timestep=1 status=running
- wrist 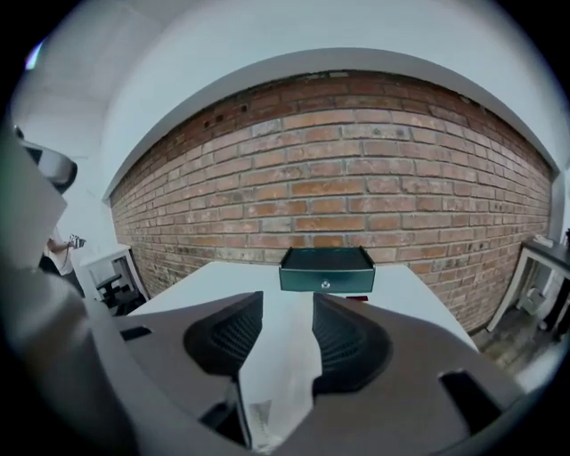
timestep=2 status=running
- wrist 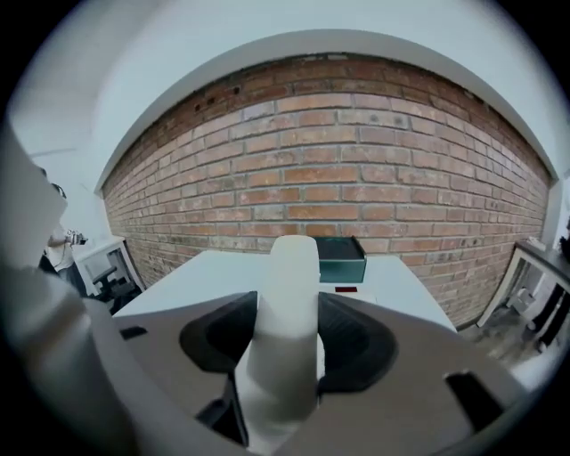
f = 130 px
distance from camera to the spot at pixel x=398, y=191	356 mm
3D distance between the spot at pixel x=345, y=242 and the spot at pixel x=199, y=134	697 mm
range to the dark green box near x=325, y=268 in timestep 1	332 mm
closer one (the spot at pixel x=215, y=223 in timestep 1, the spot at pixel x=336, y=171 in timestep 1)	The spot at pixel x=336, y=171 in timestep 1
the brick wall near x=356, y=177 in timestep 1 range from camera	382 mm
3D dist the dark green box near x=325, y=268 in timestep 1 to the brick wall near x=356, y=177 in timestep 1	293 mm
